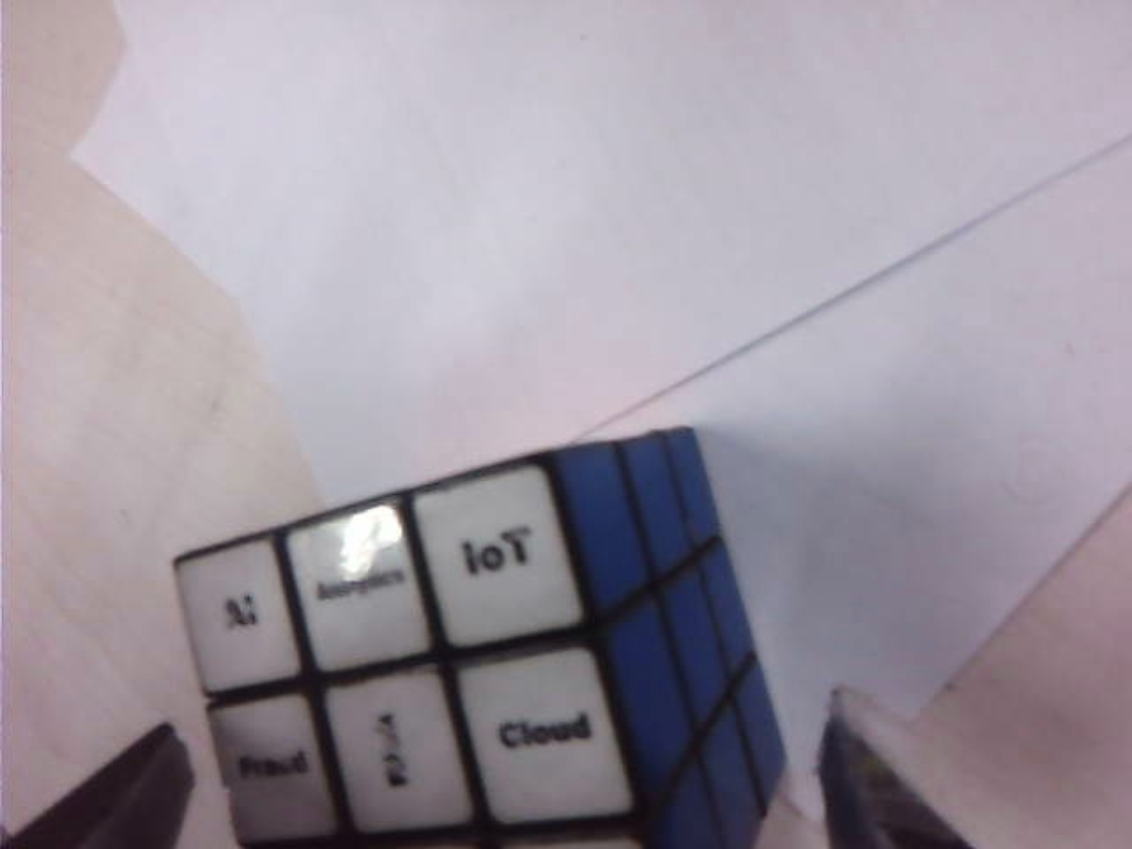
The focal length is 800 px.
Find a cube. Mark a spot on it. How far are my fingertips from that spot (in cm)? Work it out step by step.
Where the fingertips would meet: pixel (500, 735), depth ≈ 9.6 cm
Cube: pixel (480, 680), depth ≈ 8.6 cm
Forward = object depth − fingertip depth = 8.6 − 9.6 = -1.0 cm
Right of the fingertips ≈ -0.1 cm
Down from the fingertips ≈ -0.9 cm
Distance = √(forward² + right² + down²) = √((-1.0)² + (-0.1)² + (-0.9)²) = 1.3 cm
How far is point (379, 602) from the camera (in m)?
0.091
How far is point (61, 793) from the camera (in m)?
0.208
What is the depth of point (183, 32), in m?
0.181
